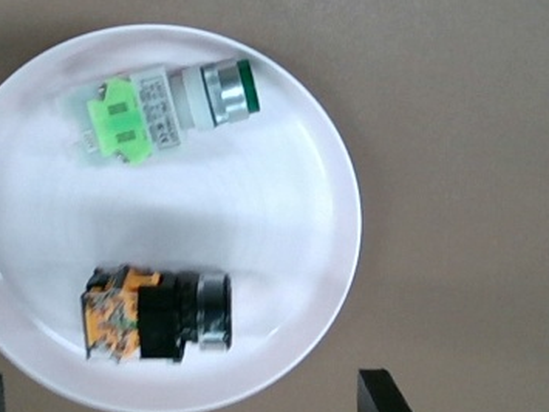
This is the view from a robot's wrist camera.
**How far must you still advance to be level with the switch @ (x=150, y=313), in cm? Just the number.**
10

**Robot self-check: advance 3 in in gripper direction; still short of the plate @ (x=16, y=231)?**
yes

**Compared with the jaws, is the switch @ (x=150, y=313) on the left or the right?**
left

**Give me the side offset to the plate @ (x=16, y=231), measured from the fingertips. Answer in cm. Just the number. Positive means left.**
8

